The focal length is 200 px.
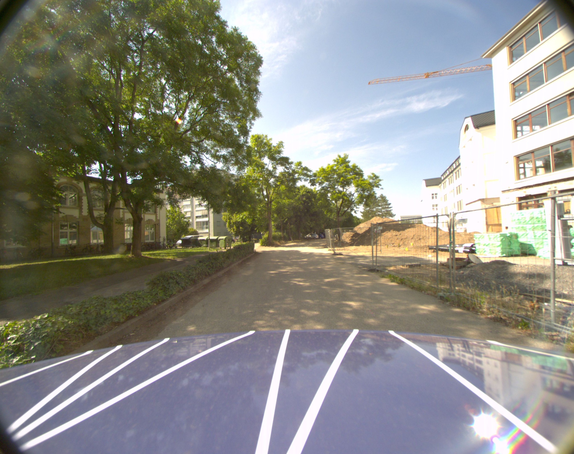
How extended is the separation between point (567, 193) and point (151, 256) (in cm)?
3989

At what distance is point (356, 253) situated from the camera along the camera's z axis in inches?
623

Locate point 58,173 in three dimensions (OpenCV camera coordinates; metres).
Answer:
(-5.53, -1.35, 4.86)

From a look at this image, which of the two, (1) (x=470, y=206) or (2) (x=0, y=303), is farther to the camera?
(1) (x=470, y=206)

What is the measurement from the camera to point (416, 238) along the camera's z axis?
65.6ft

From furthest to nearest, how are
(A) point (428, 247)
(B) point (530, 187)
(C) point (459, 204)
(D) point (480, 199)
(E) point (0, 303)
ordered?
(C) point (459, 204), (D) point (480, 199), (B) point (530, 187), (A) point (428, 247), (E) point (0, 303)

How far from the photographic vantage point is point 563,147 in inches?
700

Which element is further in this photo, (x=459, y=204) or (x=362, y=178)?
(x=459, y=204)

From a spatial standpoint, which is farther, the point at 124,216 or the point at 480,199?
the point at 480,199

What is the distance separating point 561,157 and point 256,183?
3177 centimetres

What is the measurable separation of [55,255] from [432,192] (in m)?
90.2

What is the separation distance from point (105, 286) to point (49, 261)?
13.3 meters

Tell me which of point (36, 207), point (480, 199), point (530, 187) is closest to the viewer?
point (36, 207)

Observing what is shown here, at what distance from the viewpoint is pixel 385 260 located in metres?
13.0

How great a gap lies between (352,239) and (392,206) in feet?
199

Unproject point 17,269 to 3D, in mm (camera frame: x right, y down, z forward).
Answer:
(-14137, 2099, 10531)

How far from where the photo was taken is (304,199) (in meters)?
35.9

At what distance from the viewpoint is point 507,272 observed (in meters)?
6.01

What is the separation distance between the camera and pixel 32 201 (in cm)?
920

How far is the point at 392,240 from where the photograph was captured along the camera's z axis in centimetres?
2095

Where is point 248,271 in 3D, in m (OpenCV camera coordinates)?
(-1.86, 1.97, 9.37)

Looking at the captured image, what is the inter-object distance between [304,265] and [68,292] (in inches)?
358

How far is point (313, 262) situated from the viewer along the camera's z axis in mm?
12512
